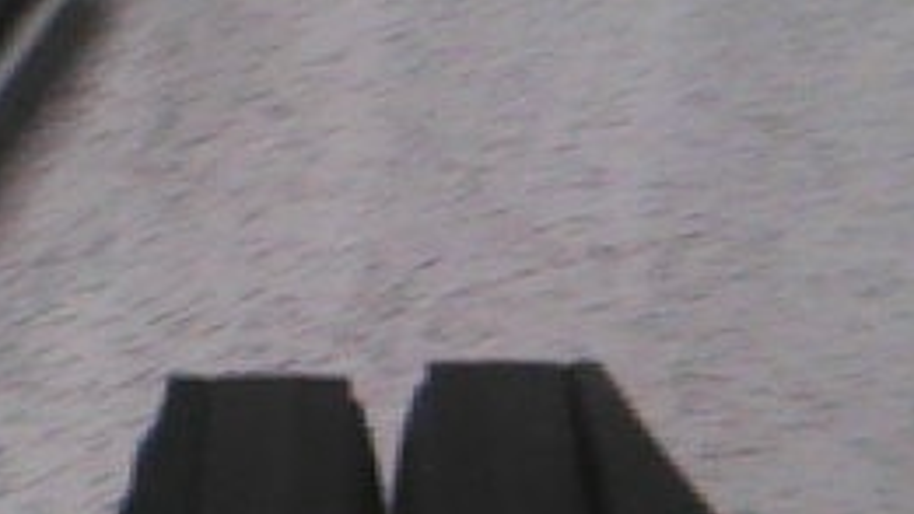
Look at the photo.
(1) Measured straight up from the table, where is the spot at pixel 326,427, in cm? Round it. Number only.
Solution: 15
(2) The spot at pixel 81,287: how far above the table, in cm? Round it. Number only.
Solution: 0
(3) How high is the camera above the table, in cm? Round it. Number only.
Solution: 23
